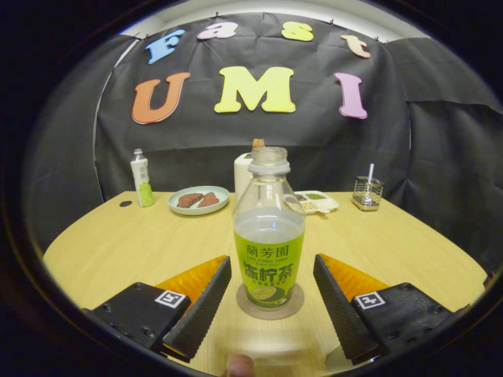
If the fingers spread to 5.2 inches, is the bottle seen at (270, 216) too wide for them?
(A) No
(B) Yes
(A) No
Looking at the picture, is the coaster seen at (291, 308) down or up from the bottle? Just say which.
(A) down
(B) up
(A) down
